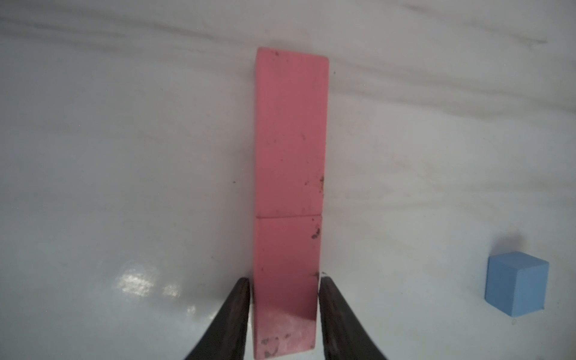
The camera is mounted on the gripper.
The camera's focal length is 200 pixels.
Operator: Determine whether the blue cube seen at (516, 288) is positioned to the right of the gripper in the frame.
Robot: yes
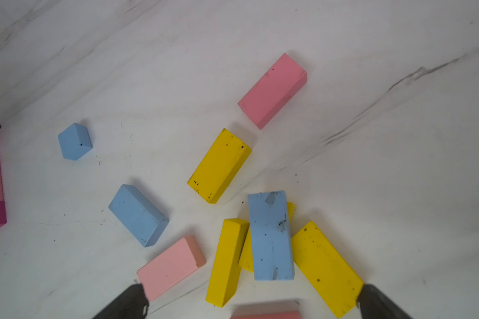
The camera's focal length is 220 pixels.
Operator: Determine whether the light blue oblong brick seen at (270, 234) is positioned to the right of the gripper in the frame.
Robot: yes
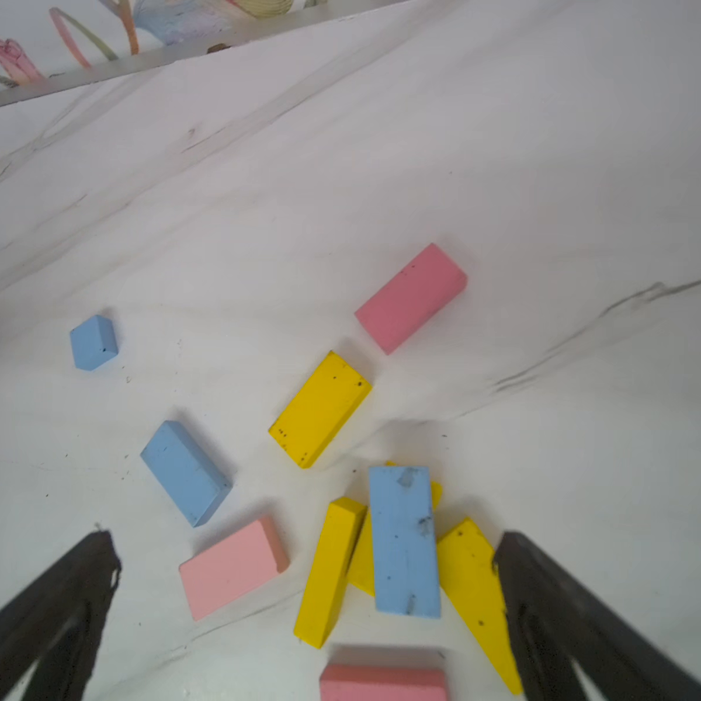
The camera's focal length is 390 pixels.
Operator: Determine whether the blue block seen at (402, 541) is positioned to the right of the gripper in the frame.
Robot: yes
